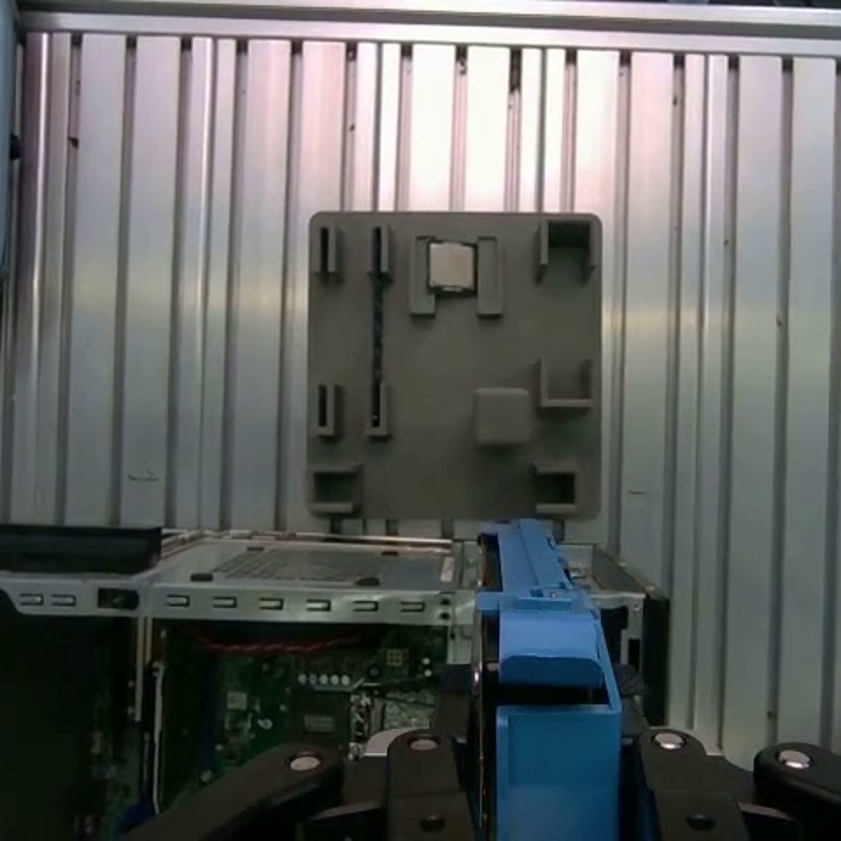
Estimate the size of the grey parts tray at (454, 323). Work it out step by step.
Real size ~ 21.4 cm
Opposite edges: (454, 214), (454, 517)
Apparent size = 517 - 214 = 303 px
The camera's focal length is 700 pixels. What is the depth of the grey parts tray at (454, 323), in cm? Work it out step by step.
Distance from the camera = focal length * real size / apparent size = 700 * 21.4 / 303 = 49.4 cm
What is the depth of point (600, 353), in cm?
49.3
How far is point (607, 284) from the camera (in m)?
0.500
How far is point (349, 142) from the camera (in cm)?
50.5
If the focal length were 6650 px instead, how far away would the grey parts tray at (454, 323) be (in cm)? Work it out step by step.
Distance from the camera = focal length * real size / apparent size = 6650 * 21.4 / 303 = 469.7 cm
